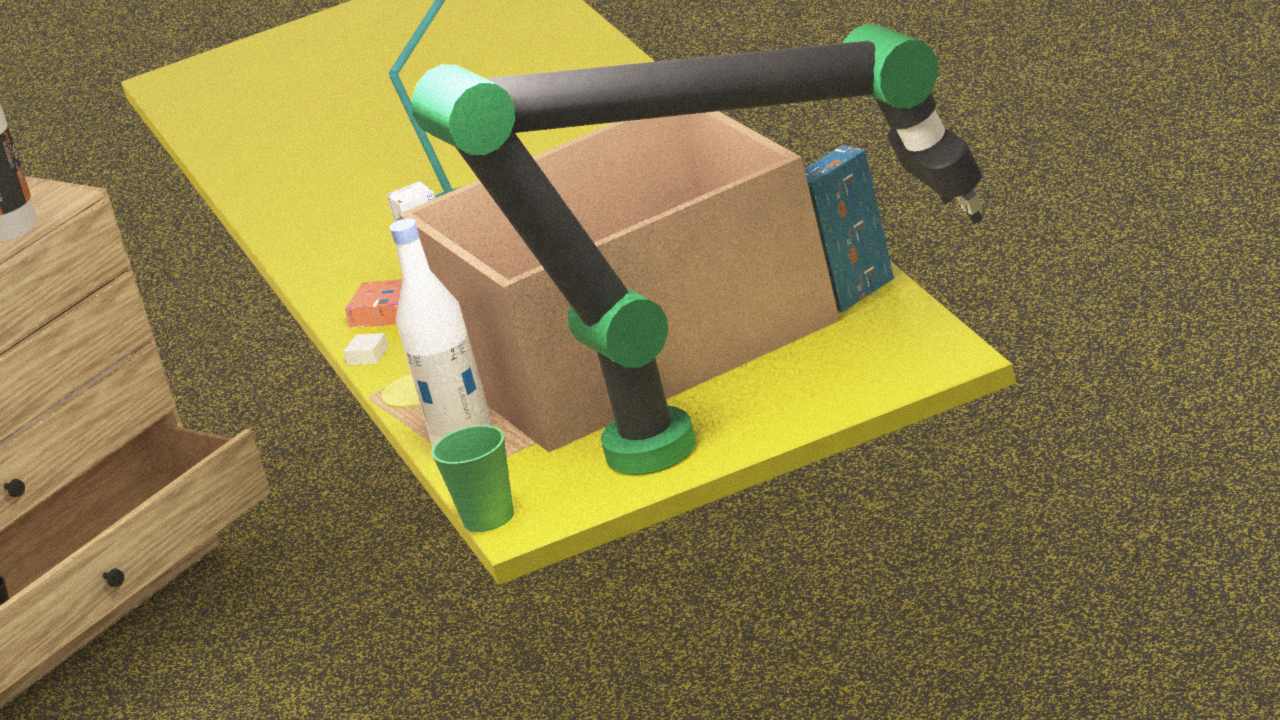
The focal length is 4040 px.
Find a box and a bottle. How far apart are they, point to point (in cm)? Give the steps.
Box: at (849, 225), depth ≈ 483.6 cm
Bottle: at (436, 343), depth ≈ 465.8 cm
Gap across the image ≈ 50.6 cm
Depth gap = 483.6 − 465.8 = 17.8 cm
Total distance = √(gap across the image² + depth gap²) = √(50.6² + 17.8²) = 53.6 cm
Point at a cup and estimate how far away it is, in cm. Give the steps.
Pixel: (476, 476)
Edge pixels: (460, 429), (503, 524)
Span in pixels = √((503 − 460)² + (524 − 429)²) = 104 px
Real span ≈ 12.1 cm
Depth = focal length × real span / span in pixels = 4040 × 12.1 / 104 = 470.0 cm
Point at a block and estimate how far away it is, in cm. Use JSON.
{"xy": [366, 349], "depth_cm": 502.2}
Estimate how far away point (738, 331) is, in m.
4.778
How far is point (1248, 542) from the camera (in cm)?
554.3
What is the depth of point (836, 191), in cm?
481.0
